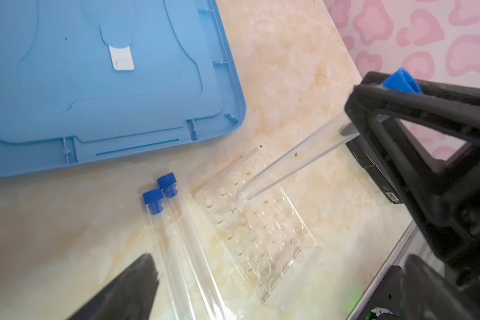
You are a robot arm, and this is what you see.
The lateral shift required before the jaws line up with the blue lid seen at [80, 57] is 18.3 centimeters to the left.
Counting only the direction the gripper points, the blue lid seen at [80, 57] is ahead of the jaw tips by 18.1 centimeters.
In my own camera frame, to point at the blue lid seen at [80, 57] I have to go up.
